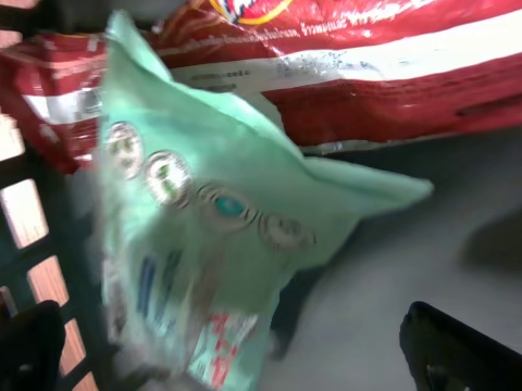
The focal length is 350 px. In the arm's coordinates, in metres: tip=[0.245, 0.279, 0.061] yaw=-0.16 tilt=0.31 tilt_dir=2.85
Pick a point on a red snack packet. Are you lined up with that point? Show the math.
Red snack packet: pixel (38, 76)
Going straight down, the gripper lands at: (231, 312)
Offset right in the image ≈ -0.072 m
Offset up in the image ≈ 0.058 m
Image right, in the arm's axes = (cos(yaw), sin(yaw)) = (cos(-0.16), sin(-0.16)) = (0.987, -0.159)
Image up, in the arm's axes = (-sin(yaw), cos(yaw)) = (0.159, 0.987)
Move = offset right × image right + offset up × image up = -0.072 × (0.987, -0.159) + 0.058 × (0.159, 0.987) = (-0.062, 0.069) m
Goal = tip + move = (0.245, 0.279) + (-0.062, 0.069) = (0.183, 0.348) m
Distance to move = √((-0.062)² + 0.069²) = 0.093 m
Lined up (within 0.02 m)? 0.093 ≥ 0.02, so no
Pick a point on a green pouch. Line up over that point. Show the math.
Green pouch: pixel (232, 212)
Going straight down, the gripper lands at: (231, 312)
Offset right in the image ≈ 0.001 m
Offset up in the image ≈ 0.033 m
Image right, in the arm's axes = (cos(yaw), sin(yaw)) = (cos(-0.16), sin(-0.16)) = (0.987, -0.159)
Image up, in the arm's axes = (-sin(yaw), cos(yaw)) = (0.159, 0.987)
Move = offset right × image right + offset up × image up = 0.001 × (0.987, -0.159) + 0.033 × (0.159, 0.987) = (0.006, 0.032) m
Goal = tip + move = (0.245, 0.279) + (0.006, 0.032) = (0.251, 0.311) m
Distance to move = √(0.006² + 0.032²) = 0.033 m
Lined up to begin with (within 0.02 m)? 0.033 ≥ 0.02, so no
